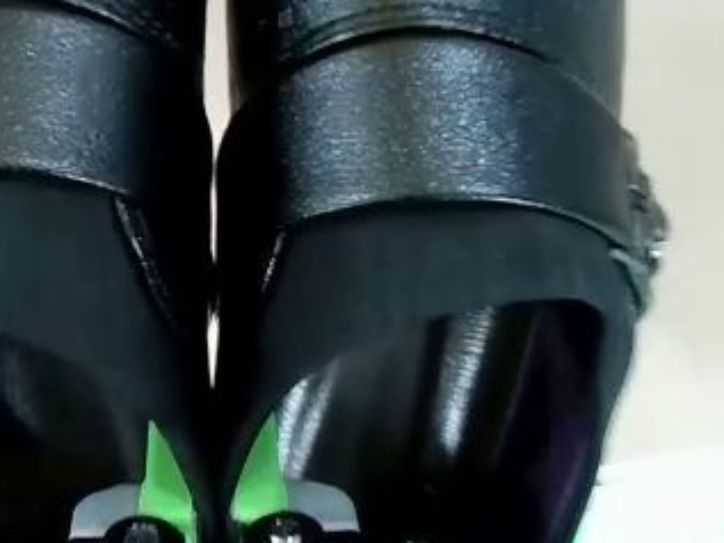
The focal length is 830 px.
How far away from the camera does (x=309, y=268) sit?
0.359ft

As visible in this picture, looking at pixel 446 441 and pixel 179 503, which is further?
pixel 446 441

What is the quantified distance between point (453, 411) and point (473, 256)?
4.9 centimetres

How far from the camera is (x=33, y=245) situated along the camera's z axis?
93mm

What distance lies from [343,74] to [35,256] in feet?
0.156

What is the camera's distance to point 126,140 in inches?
4.05

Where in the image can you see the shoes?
(222, 42)

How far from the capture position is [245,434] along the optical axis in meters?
0.118

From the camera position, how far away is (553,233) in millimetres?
109

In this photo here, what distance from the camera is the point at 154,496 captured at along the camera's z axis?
0.118 metres

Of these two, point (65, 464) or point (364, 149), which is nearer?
point (364, 149)

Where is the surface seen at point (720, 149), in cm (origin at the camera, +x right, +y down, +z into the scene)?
(19.4, -6.1, 41.4)

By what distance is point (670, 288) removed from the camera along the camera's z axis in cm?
43.6

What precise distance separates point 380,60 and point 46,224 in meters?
0.049

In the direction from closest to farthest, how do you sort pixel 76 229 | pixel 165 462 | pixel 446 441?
pixel 76 229, pixel 165 462, pixel 446 441

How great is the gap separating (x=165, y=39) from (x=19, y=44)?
0.91 inches

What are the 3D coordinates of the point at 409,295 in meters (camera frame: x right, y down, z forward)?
(0.006, 0.003, 0.106)

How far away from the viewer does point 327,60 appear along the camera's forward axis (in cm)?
11.2
